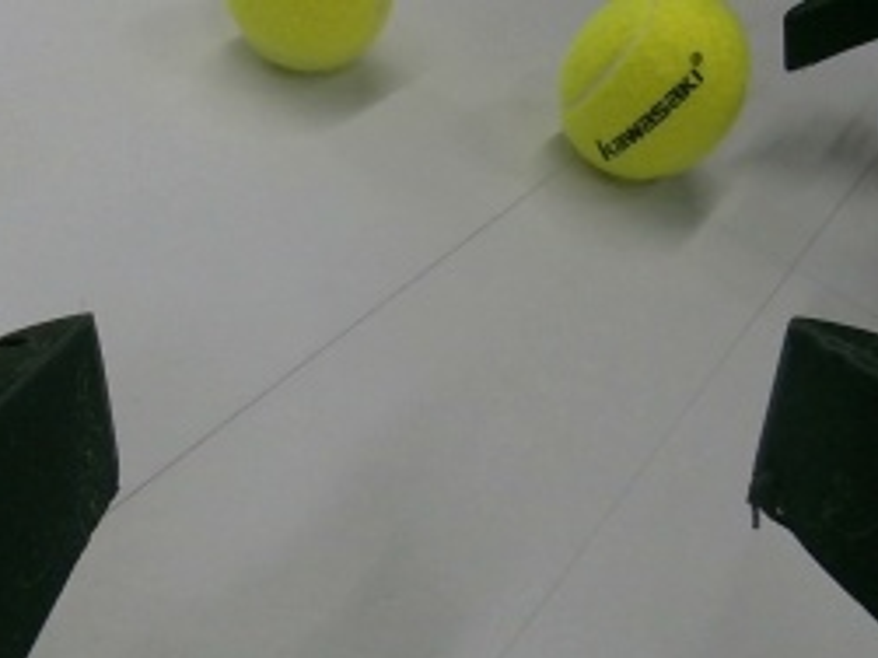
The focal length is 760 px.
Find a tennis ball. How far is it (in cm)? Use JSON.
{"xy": [652, 82], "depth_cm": 25.4}
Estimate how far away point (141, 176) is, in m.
0.25
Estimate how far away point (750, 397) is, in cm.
24.1
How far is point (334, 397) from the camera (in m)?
0.21
